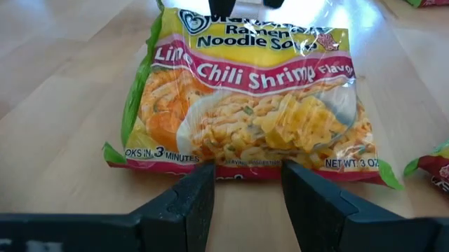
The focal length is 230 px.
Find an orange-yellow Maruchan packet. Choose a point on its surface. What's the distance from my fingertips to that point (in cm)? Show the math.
Where the fingertips would meet: at (247, 167), depth ~ 11.0 cm
Orange-yellow Maruchan packet: at (243, 101), depth ~ 11.2 cm
Ahead = object depth - fingertip depth = 11.2 - 11.0 = 0.2 cm
Right of the fingertips ~ -0.2 cm
Down from the fingertips ~ -3.2 cm
Total distance = sqrt(ahead**2 + right**2 + down**2) = sqrt(0.2**2 + (-0.2)**2 + (-3.2)**2) = 3.2 cm
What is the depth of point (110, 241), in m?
0.036
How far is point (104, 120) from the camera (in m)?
0.138
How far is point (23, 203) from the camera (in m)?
0.104
